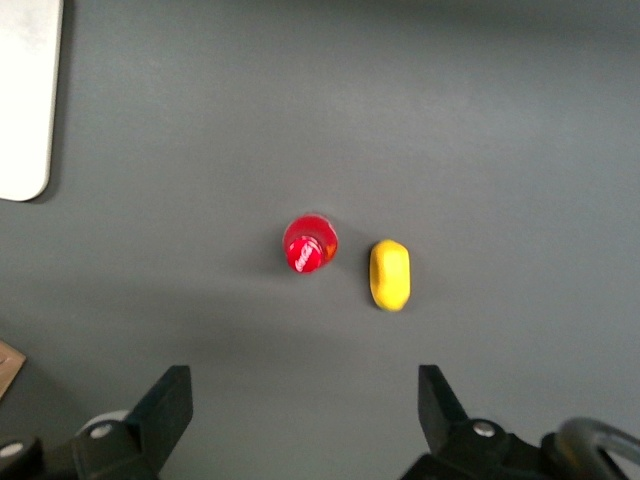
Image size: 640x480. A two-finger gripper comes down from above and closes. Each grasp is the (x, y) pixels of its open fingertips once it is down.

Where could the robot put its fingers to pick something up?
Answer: [[361, 275], [414, 271]]

